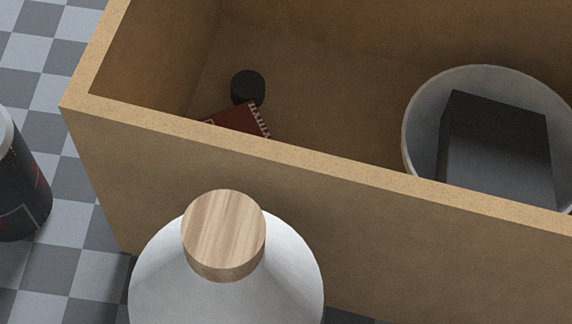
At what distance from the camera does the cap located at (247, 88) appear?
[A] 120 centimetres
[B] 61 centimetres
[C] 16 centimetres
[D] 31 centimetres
B
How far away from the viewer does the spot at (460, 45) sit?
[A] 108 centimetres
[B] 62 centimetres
B
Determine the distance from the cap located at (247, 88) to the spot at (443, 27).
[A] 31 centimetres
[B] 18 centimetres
B
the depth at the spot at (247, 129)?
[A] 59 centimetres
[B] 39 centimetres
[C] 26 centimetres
A
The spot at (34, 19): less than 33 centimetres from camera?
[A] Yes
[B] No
B
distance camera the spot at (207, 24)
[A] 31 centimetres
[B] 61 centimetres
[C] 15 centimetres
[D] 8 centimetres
B
